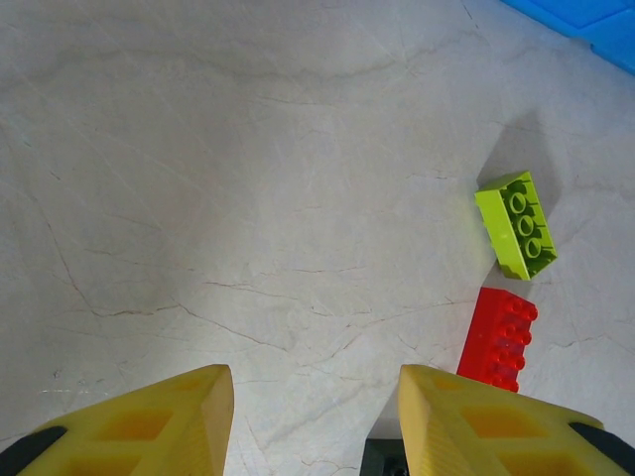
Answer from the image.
In a left-right flipped copy of this image, is the green lego @ x=514, y=220 to the right or left of the gripper? Return JSON. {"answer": "left"}
Relative to the green lego @ x=514, y=220, is steering to the right a move toward or away from it? Return JSON. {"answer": "toward"}
